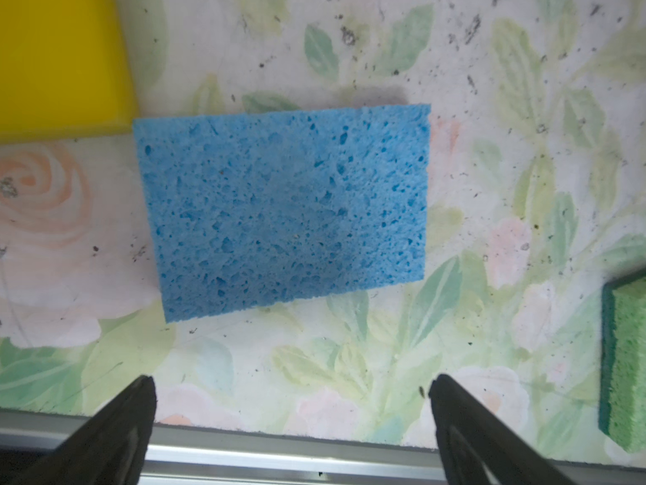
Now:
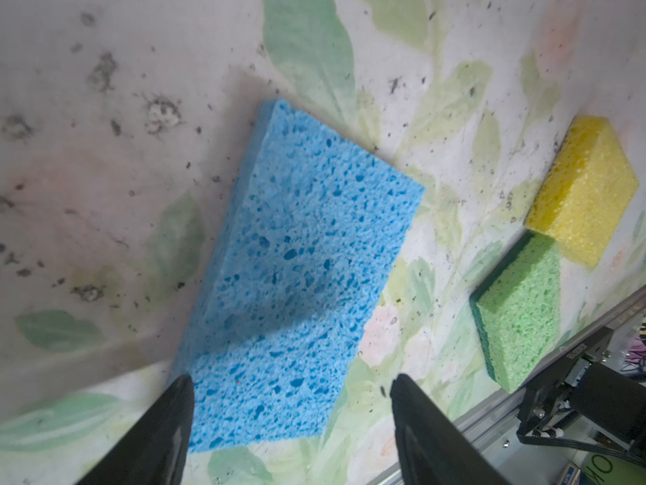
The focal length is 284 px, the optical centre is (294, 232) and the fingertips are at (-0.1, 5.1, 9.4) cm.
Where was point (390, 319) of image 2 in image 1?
[523, 241]
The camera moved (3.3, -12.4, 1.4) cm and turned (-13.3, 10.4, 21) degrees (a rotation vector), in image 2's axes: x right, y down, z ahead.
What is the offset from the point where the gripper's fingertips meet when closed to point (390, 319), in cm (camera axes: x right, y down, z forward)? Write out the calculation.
Same point in image 1: (523, 241)
Lens distortion: small
Corrected for the turn = (523, 241) rotated by (13.3, -10.4, -21) degrees = (435, 109)
Disparity in y = 109 − 319 = -210 px
Pixels from centre = 109 − 232 = -123 px
Depth = (focal length × move down − pixels from centre × move ahead) ÷ disparity = (284 × (-12.4) − (-123) × 1.4) ÷ (-210) = (-3521.6 − (-172.2)) ÷ (-210) = -3349.4 ÷ (-210) = 15.9 cm
Right of the camera ≈ 5.4 cm
Down from the camera ≈ 4.6 cm
From the fingertips = (right, down, depth) − fingertips = (5.4, 4.6, 15.9) − (-0.1, 5.1, 9.4) = (5.5, -0.5, 6.5) cm
Between the fingers? no
